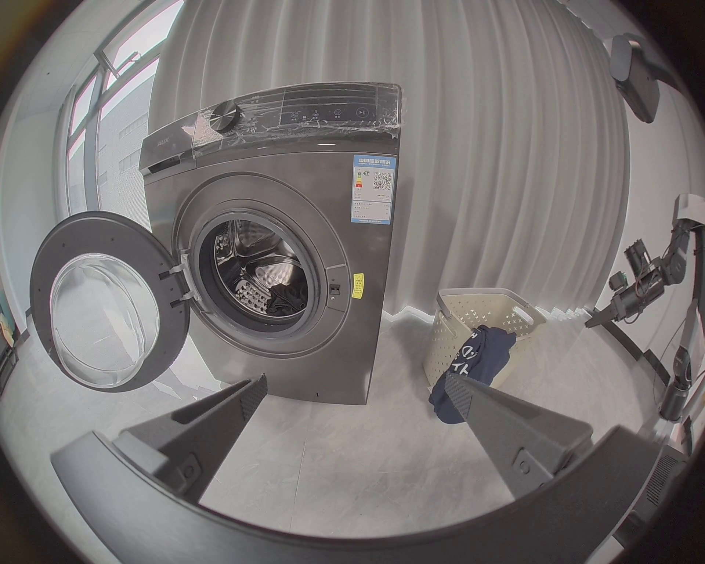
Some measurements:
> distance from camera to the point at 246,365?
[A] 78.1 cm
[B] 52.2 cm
B
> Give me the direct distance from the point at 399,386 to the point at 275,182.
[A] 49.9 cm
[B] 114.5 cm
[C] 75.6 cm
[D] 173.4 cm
C
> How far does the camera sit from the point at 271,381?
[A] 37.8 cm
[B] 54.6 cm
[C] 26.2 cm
B
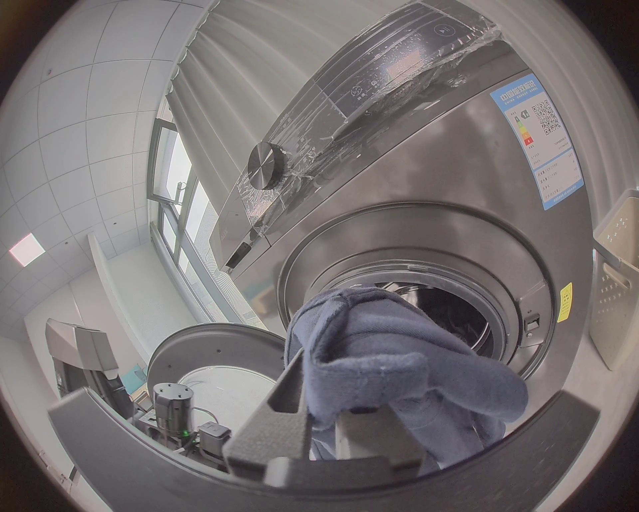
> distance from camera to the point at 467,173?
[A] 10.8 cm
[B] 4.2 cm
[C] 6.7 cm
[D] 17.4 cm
A
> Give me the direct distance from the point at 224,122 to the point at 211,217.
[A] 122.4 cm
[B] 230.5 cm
A
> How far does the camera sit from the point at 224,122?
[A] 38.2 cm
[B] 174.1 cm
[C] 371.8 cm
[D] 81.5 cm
D
